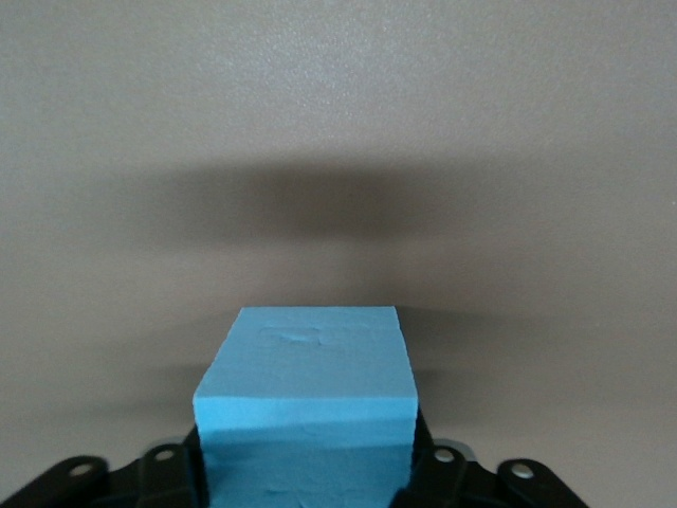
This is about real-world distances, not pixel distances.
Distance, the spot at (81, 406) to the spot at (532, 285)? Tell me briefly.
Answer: Looks like 7.9 inches.
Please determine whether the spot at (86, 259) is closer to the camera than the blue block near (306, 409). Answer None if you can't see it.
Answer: No.
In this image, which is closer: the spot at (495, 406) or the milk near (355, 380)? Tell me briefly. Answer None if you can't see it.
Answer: None
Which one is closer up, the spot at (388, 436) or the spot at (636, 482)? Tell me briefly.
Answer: The spot at (388, 436) sits closer.
